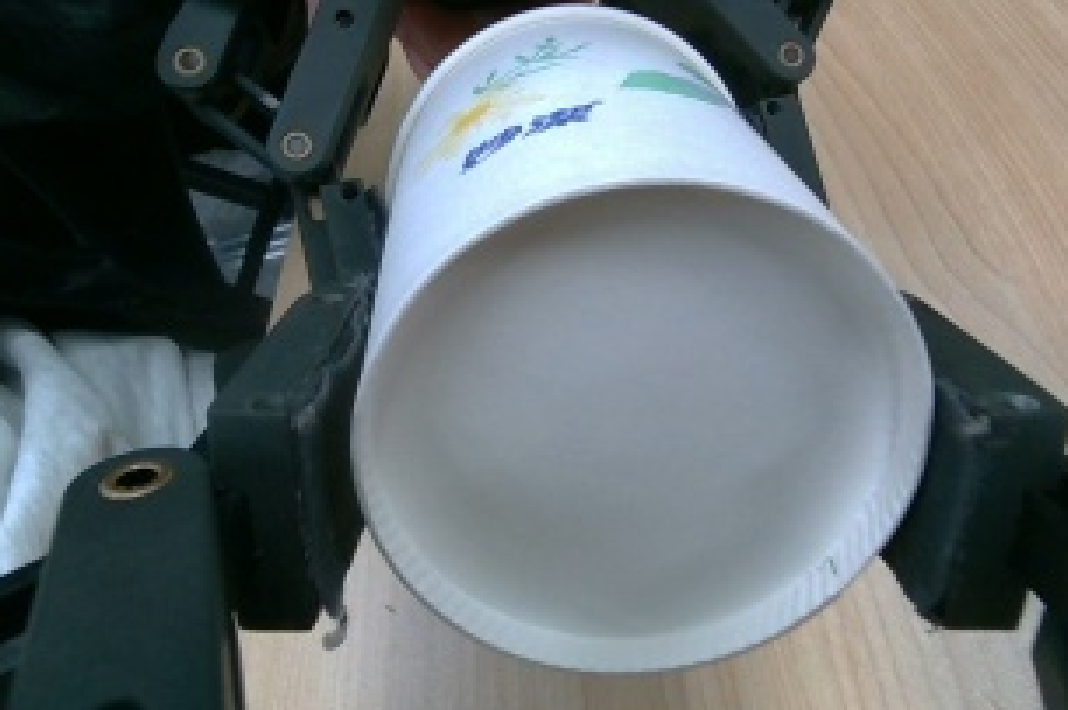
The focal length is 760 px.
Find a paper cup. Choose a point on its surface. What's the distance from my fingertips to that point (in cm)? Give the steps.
Where the fingertips would meet: pixel (597, 334), depth ~ 11.2 cm
Paper cup: pixel (646, 403), depth ~ 7.0 cm
Ahead = object depth - fingertip depth = 7.0 - 11.2 = -4.2 cm
Right of the fingertips ~ 0.1 cm
Down from the fingertips ~ 0.4 cm
Distance = sqrt(ahead**2 + right**2 + down**2) = sqrt((-4.2)**2 + 0.1**2 + 0.4**2) = 4.2 cm
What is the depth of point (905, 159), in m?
0.266
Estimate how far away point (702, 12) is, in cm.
14.1
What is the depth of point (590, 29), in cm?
9.7
